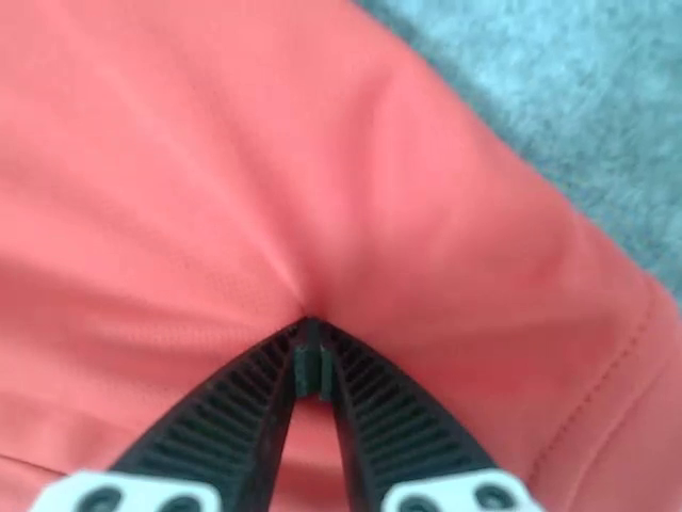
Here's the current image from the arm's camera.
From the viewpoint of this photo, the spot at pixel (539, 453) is 12.3 cm away.
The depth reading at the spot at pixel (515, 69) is 9.4 cm.
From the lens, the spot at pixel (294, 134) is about 9.9 cm away.
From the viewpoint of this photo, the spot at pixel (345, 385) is 10.0 cm away.
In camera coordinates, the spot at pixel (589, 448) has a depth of 12.1 cm.
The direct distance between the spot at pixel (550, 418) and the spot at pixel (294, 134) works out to 9.2 cm.
